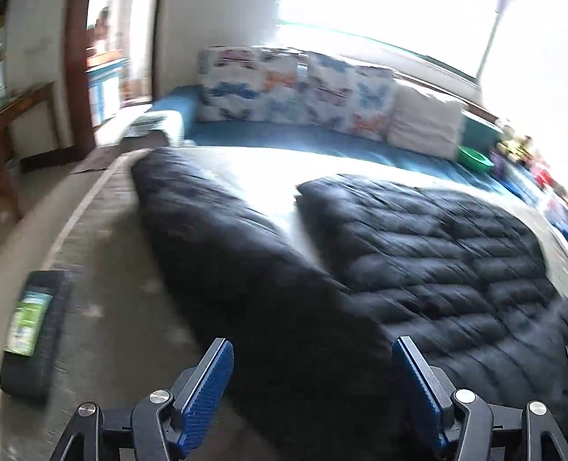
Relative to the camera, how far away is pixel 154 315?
0.28m

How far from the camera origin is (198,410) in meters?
0.07

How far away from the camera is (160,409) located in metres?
0.06

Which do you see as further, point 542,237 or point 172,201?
point 542,237

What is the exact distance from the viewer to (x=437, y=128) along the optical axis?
1.81 meters

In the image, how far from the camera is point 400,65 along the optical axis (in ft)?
7.31

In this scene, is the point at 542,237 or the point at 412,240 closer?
the point at 412,240

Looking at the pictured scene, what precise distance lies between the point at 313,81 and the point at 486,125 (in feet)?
5.07

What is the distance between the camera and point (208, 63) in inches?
65.20

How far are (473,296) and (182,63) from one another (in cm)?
240.7

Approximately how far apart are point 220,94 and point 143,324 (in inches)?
73.22

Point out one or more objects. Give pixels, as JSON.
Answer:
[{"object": "lit green screen", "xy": [30, 319]}]

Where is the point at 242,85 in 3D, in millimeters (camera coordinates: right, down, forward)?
(-309, -1015, 1735)

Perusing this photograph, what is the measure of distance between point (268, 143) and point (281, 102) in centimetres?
41.8

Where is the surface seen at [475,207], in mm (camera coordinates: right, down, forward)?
(386, -61, 467)

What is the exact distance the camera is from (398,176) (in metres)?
0.62

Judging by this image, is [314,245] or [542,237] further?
[542,237]

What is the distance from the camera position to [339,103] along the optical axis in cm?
177.9
